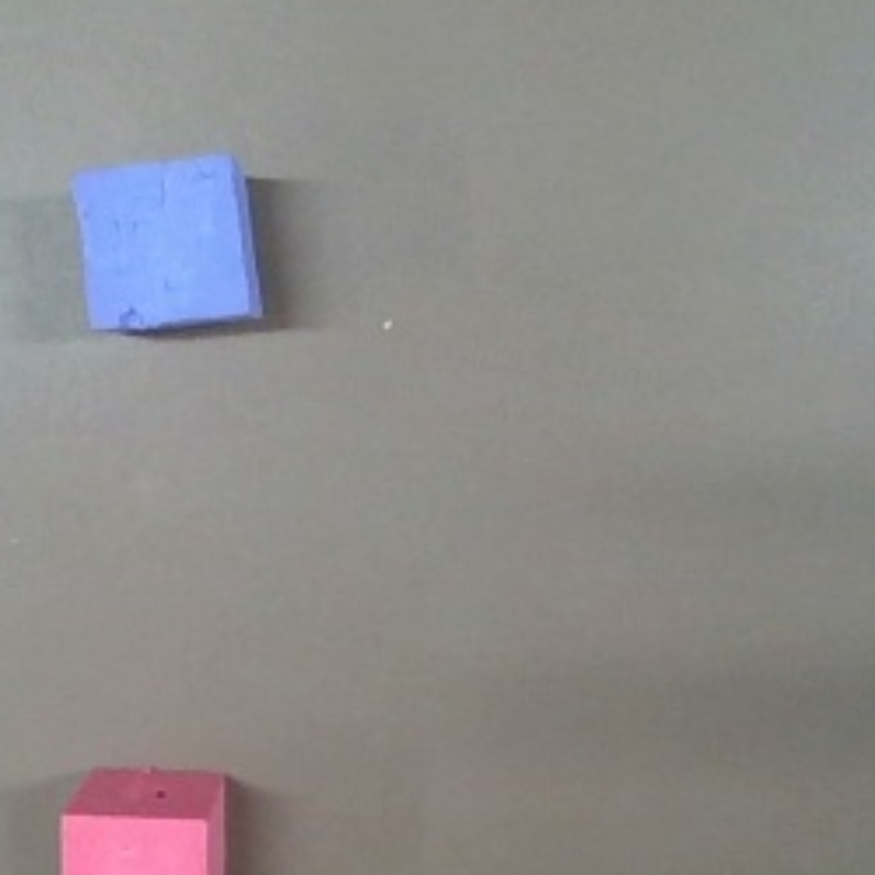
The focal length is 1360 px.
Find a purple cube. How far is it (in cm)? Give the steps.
Location: (169, 260)
Opposite edges: (158, 161), (177, 328)
Apparent span = sqrt((177 - 158)^2 + (328 - 161)^2) = 168 px
True span ≈ 6.1 cm
Distance from the camera = focal length * true span / apparent span = 1360 * 6.1 / 168 = 49.4 cm
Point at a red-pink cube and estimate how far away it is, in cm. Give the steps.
Location: (145, 831)
Opposite edges: (64, 862), (222, 862)
Apparent span = 222 - 64 = 158 px
True span ≈ 6.4 cm
Distance from the camera = focal length * true span / apparent span = 1360 * 6.4 / 158 = 55.1 cm
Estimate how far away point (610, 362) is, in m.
0.564
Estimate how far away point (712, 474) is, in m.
0.571
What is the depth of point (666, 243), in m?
0.555
